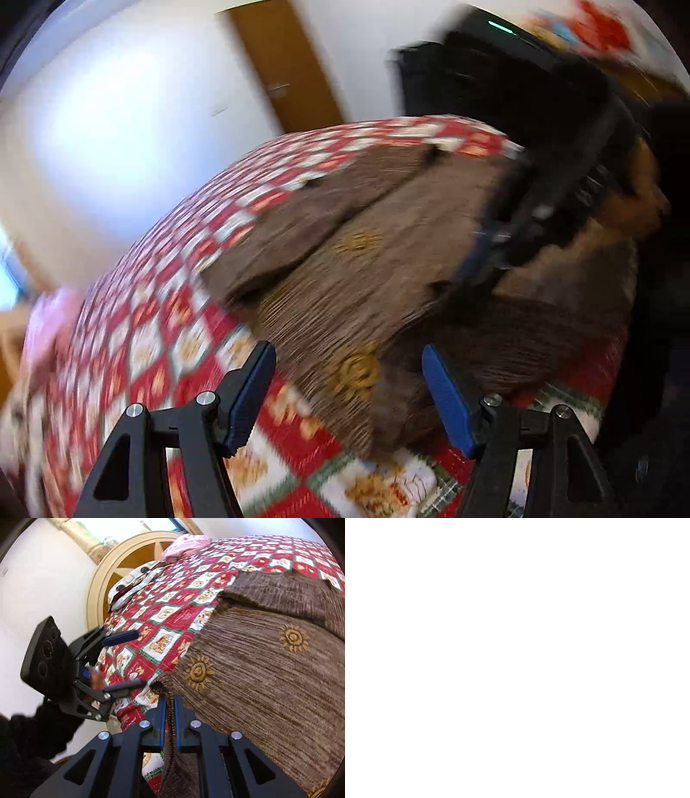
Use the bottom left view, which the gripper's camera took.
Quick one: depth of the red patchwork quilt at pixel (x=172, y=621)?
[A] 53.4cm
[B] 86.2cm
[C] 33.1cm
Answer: C
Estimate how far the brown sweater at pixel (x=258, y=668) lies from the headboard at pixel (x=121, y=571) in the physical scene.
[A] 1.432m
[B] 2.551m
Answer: A
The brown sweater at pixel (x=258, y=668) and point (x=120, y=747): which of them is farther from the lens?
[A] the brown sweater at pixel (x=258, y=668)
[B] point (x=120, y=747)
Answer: A
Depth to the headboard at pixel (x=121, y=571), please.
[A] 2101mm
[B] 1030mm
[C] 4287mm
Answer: B
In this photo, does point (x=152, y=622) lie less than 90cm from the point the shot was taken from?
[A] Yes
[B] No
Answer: A
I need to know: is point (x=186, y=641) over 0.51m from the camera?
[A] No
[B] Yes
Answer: A
